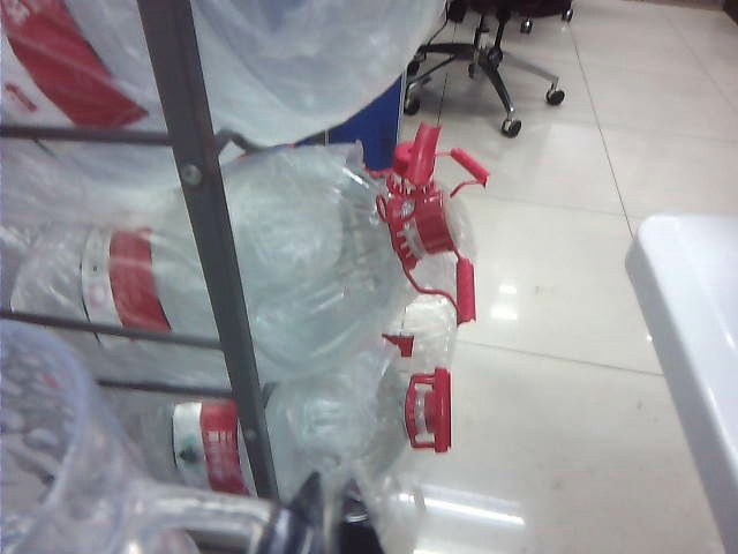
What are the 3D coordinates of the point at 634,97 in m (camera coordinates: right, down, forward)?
(0.874, -0.617, 1.796)

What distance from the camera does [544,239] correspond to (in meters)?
1.262

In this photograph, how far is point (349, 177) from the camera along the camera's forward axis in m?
0.489

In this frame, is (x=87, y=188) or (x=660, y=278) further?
(x=87, y=188)

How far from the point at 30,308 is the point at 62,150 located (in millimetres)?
239

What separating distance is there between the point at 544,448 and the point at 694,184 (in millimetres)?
977

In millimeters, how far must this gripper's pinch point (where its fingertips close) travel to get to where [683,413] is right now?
175

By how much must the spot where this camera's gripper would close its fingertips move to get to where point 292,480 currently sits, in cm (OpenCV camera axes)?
(-9.4, 20.5, 53.5)

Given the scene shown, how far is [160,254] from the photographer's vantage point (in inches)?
18.43

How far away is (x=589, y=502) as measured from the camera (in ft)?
2.706

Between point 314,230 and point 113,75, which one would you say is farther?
point 314,230

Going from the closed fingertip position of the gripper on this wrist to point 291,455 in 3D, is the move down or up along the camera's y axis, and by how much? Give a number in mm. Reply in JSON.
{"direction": "down", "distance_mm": 173}

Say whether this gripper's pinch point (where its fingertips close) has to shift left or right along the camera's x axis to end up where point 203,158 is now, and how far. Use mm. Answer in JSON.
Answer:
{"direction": "left", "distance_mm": 91}

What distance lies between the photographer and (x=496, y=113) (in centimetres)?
168.3

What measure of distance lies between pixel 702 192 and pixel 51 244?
1512mm

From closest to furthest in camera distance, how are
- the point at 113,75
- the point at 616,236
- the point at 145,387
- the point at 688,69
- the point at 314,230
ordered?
the point at 113,75
the point at 314,230
the point at 145,387
the point at 616,236
the point at 688,69

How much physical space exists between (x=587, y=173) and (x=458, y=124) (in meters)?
0.420

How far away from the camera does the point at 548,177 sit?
56.89 inches

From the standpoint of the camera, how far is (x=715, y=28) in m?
2.318

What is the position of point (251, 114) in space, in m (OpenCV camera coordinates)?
(-0.081, -0.105, 0.336)

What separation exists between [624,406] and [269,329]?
75.6 centimetres

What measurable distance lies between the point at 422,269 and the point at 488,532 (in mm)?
501

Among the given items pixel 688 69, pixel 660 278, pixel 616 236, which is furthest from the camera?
pixel 688 69

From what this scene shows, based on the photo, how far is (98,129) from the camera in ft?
1.121

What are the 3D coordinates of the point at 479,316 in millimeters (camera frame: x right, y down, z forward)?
(208, 80, 1085)

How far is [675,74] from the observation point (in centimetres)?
194.0

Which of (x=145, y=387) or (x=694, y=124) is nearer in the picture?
(x=145, y=387)
